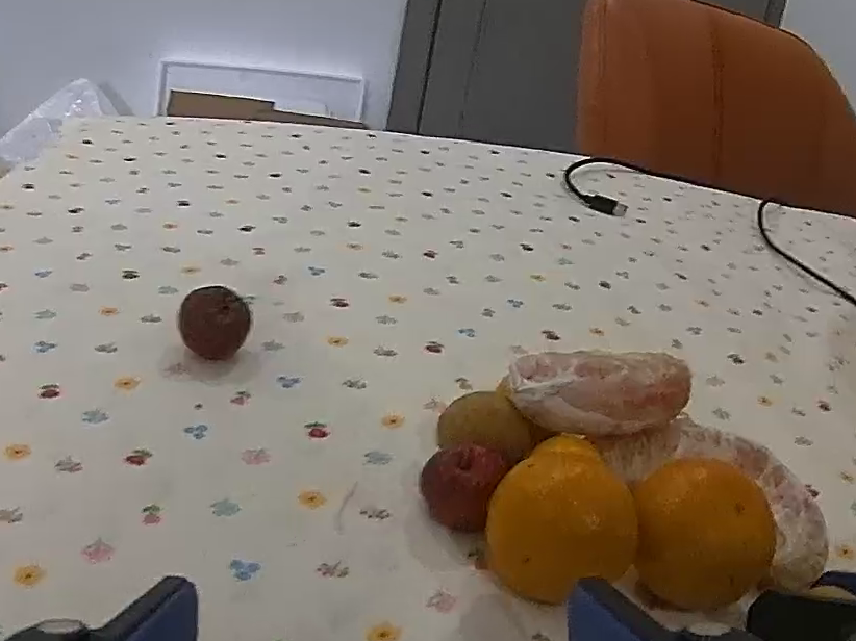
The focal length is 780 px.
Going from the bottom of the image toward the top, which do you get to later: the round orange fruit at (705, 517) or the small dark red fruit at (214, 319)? The small dark red fruit.
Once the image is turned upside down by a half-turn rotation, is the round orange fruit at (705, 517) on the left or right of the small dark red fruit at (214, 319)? Left.
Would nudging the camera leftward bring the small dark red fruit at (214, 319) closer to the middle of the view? Yes.
